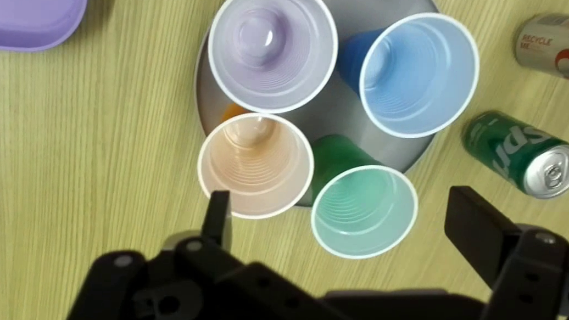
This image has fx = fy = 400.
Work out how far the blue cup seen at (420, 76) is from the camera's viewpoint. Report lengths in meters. 0.374 meters.
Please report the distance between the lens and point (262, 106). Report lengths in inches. 12.1 inches.
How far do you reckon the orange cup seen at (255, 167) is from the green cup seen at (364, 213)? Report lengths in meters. 0.116 meters.
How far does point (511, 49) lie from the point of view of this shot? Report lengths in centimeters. 43.3 centimeters.
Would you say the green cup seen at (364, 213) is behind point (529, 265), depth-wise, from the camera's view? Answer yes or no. Yes.
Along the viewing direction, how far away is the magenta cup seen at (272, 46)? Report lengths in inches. 15.7 inches.
